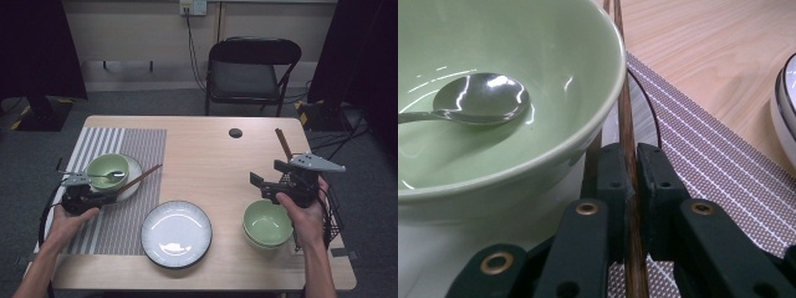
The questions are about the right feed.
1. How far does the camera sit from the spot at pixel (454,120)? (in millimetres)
It's about 122 mm away.
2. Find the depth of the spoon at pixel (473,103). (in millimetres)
About 135 mm.
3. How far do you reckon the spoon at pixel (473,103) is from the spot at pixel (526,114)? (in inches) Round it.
approx 1 in
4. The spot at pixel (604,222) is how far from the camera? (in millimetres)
64 mm.
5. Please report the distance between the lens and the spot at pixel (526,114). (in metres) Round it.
Roughly 0.15 m from the viewpoint.
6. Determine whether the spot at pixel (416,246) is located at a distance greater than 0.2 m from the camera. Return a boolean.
false
